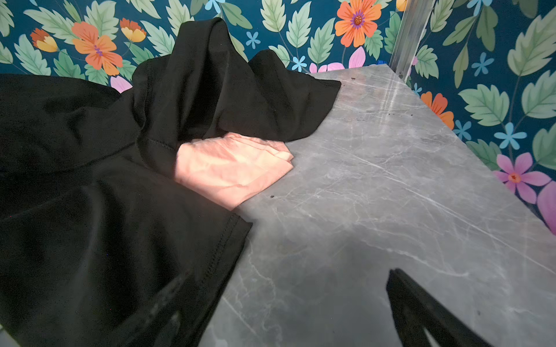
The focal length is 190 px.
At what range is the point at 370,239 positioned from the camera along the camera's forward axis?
0.180 m

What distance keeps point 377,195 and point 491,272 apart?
10.1 centimetres

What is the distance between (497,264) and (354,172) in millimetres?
138

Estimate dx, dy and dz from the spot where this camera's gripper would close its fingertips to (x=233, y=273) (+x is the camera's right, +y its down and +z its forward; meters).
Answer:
(-0.048, 0.036, 0.073)

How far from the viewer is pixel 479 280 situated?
153 mm

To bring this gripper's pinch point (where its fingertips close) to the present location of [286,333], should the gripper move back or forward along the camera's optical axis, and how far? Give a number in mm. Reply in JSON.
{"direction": "forward", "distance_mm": 47}

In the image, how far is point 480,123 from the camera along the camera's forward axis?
0.952 ft

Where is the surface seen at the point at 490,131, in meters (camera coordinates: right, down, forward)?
(0.286, -0.049, 0.278)

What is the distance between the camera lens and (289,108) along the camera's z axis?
0.267 m

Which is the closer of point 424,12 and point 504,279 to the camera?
point 504,279

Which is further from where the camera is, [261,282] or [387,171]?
[387,171]

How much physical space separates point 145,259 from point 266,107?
0.616 ft

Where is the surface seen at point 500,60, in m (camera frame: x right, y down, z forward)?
(0.275, -0.131, 0.253)

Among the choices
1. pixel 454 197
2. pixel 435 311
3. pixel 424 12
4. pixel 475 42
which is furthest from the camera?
pixel 424 12

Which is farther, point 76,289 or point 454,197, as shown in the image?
point 454,197

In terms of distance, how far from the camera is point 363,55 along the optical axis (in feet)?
1.380

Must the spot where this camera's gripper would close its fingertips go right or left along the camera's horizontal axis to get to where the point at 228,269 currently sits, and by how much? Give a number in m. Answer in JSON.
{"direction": "left", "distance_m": 0.050}

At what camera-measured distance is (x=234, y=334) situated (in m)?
0.142

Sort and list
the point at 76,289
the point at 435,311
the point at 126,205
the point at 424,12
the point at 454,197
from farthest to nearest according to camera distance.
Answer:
the point at 424,12 > the point at 454,197 > the point at 126,205 > the point at 76,289 > the point at 435,311

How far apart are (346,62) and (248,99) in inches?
11.60

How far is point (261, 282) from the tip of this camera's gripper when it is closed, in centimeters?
8.3

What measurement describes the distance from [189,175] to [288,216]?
11.9 centimetres

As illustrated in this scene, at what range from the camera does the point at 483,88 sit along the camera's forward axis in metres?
0.278

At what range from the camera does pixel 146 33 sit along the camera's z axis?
35.4 cm

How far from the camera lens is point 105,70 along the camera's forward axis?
38.6 centimetres

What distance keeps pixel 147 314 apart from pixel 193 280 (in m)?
0.031

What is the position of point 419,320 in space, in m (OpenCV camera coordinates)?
(0.047, 0.053, 0.072)
